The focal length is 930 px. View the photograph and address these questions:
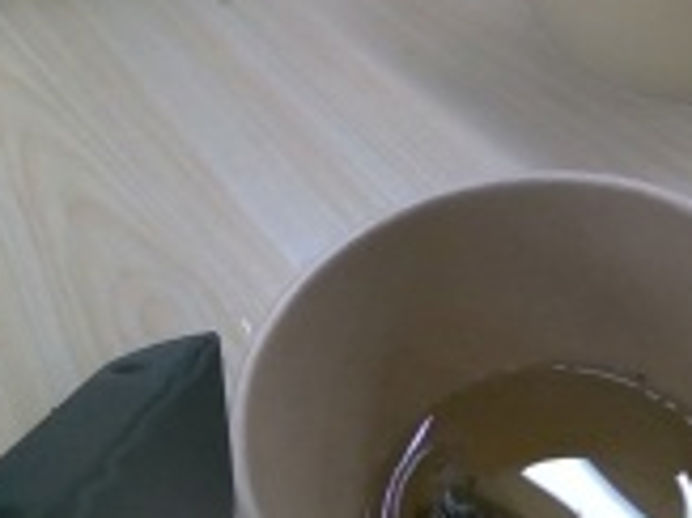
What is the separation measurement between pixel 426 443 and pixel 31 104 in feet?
0.733

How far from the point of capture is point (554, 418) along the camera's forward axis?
14.8cm

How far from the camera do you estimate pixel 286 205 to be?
0.263 meters

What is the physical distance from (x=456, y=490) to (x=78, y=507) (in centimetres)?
8.4

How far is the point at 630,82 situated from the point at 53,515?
0.746 ft

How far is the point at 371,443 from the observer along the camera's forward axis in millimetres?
146

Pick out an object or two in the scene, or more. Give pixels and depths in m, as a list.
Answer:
- cup [537, 456]: 0.144 m

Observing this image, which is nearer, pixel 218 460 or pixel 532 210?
pixel 218 460

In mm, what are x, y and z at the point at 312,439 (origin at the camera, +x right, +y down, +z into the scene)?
(-4, 26, 132)

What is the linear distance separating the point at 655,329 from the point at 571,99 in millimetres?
140

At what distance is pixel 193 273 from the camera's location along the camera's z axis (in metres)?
0.254

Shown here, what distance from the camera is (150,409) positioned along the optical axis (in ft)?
0.274

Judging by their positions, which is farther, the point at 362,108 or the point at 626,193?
the point at 362,108

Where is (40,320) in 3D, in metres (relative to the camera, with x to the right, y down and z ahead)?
(-0.078, 0.017, 0.257)

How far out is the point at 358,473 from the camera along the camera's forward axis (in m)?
0.143

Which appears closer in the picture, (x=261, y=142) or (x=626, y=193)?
(x=626, y=193)

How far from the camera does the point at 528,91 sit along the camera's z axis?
0.271 meters

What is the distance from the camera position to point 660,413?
143 millimetres
